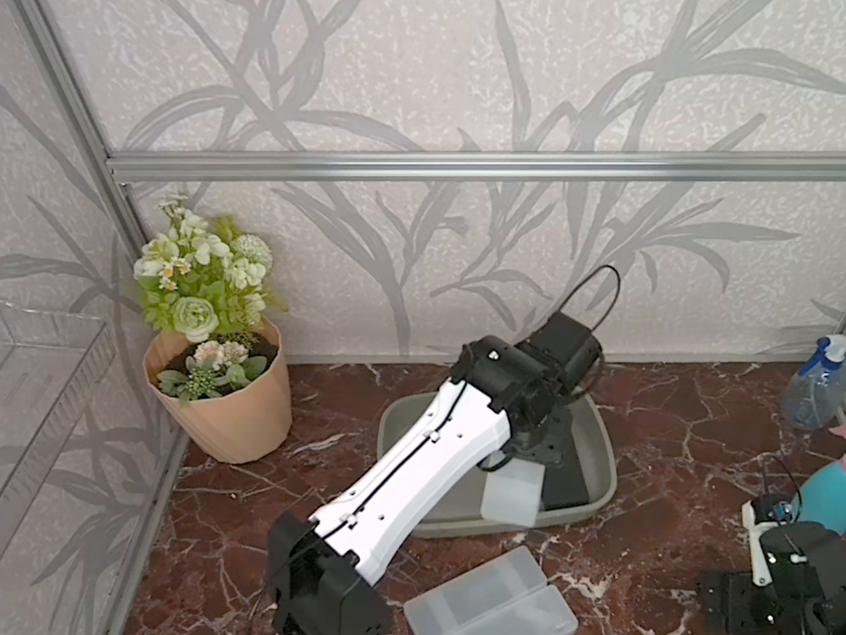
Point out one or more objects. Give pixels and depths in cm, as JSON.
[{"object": "clear blue-capped spray bottle", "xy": [811, 400], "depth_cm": 116.4}, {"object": "terracotta flower pot", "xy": [251, 418], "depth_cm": 95.9}, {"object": "artificial white green flowers", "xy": [203, 287], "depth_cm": 92.4}]
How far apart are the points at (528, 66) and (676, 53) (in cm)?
19.3
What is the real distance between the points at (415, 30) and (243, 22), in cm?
21.4
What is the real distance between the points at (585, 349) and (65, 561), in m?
0.760
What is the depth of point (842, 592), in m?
0.569
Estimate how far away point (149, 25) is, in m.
0.836
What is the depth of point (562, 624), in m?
0.895
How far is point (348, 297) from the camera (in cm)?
116.7
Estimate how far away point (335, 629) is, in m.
0.516
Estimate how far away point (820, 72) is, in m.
0.889
